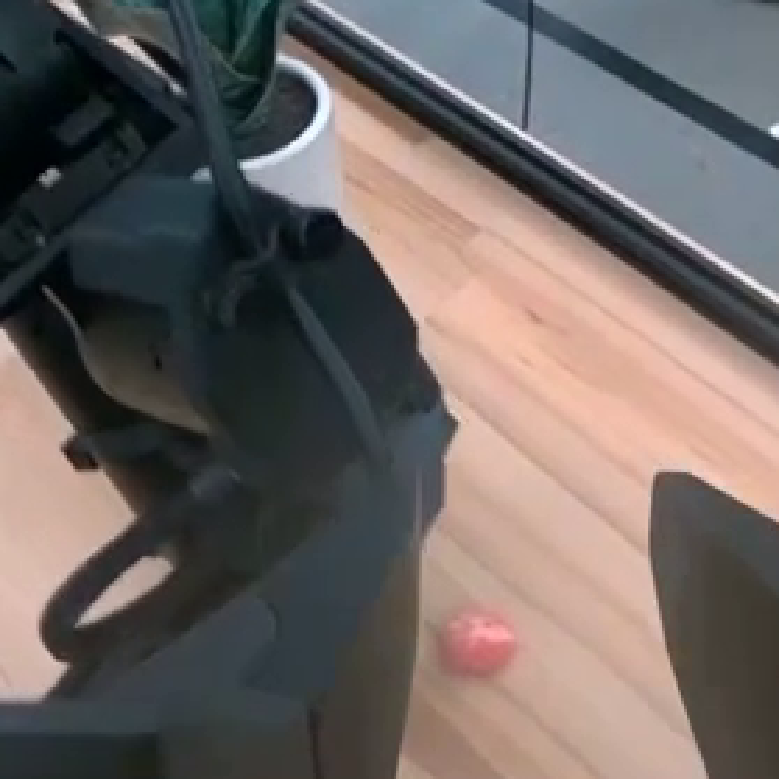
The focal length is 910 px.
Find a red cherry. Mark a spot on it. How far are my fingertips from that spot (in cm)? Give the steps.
Where the fingertips would meet: at (551, 501), depth ~ 10.9 cm
Red cherry: at (478, 643), depth ~ 39.0 cm
Ahead = object depth - fingertip depth = 39.0 - 10.9 = 28.1 cm
Right of the fingertips ~ -0.4 cm
Down from the fingertips ~ 10.9 cm
Distance = sqrt(ahead**2 + right**2 + down**2) = sqrt(28.1**2 + (-0.4)**2 + 10.9**2) = 30.1 cm
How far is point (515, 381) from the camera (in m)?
0.48
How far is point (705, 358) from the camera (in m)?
0.49
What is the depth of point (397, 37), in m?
2.10
